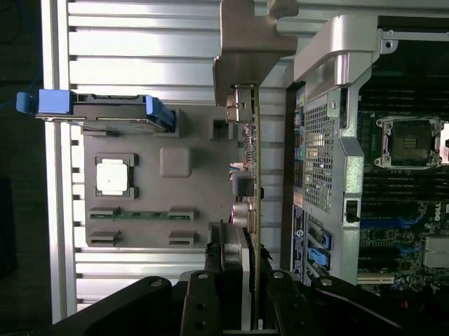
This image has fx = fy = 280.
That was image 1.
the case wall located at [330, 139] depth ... 271 mm
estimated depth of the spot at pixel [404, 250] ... 396 mm
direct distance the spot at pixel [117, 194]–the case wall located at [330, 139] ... 283 mm
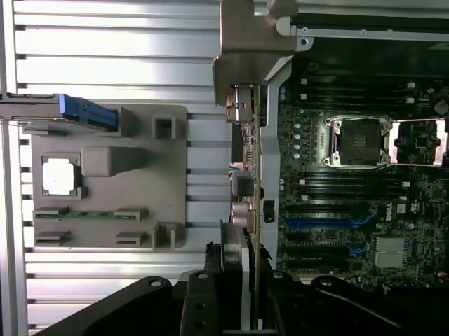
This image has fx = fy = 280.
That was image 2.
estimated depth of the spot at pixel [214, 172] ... 403 mm
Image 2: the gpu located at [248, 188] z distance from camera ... 141 mm
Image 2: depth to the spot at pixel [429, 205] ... 397 mm
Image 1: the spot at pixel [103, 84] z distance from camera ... 392 mm
